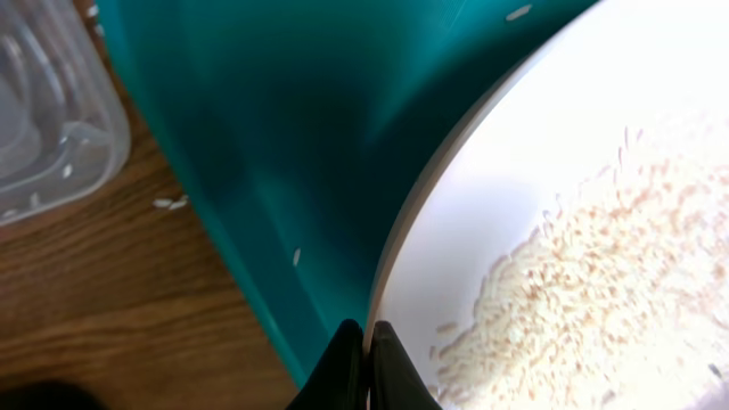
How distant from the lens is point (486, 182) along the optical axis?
0.331 ft

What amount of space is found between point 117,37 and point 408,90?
0.271 feet

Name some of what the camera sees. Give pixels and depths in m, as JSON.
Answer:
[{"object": "rice", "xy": [592, 284], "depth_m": 0.112}]

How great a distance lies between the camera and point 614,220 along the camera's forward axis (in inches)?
4.24

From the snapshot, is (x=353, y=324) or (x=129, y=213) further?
(x=129, y=213)

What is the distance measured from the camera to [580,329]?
0.11 m

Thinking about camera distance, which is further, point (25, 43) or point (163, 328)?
point (163, 328)

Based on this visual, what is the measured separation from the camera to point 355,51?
4.35 inches

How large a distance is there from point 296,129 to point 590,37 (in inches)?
3.35

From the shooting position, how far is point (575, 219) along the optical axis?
10.7 cm

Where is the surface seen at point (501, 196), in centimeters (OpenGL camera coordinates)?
(3.8, 0.3, -10.3)

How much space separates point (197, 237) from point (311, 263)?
44 mm

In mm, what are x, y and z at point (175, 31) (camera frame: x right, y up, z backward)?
(-55, 51, -106)

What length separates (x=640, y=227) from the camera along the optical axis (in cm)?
10.8

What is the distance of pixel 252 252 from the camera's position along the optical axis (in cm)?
12.9

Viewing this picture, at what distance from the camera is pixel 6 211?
0.436ft

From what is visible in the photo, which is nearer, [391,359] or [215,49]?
[391,359]

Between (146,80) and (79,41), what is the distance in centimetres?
2.8
